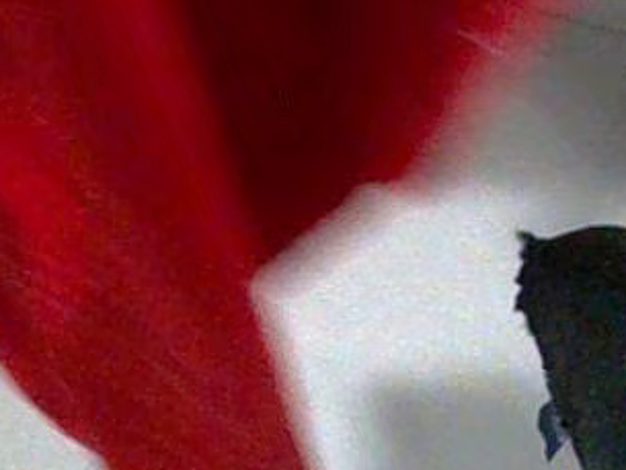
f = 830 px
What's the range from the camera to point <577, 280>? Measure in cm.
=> 9.5 centimetres or so.
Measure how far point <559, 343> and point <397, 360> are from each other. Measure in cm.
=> Close to 61.8 centimetres.
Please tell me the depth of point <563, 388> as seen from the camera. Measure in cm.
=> Its depth is about 9.7 centimetres.
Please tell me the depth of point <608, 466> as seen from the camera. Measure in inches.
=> It's 3.4 inches away.
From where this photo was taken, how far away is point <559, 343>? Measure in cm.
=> Around 9.8 centimetres.
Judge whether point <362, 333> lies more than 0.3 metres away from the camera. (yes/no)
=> yes
